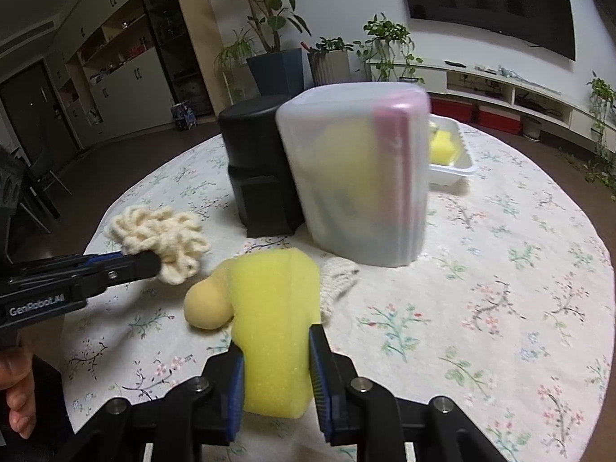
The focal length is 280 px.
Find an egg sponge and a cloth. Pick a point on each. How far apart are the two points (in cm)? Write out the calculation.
Egg sponge: at (275, 284), depth ~ 10.0 cm
Cloth: at (500, 321), depth ~ 14.5 cm
Gap across the image ~ 16.2 cm
Depth gap = 14.5 - 10.0 = 4.5 cm
Distance = sqrt(gap across the image**2 + depth gap**2) = sqrt(16.2**2 + 4.5**2) = 16.8 cm
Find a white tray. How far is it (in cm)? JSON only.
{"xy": [442, 178], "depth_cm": 24.9}
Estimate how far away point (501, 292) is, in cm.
15.9
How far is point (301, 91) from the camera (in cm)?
184.5
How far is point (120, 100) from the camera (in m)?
2.565
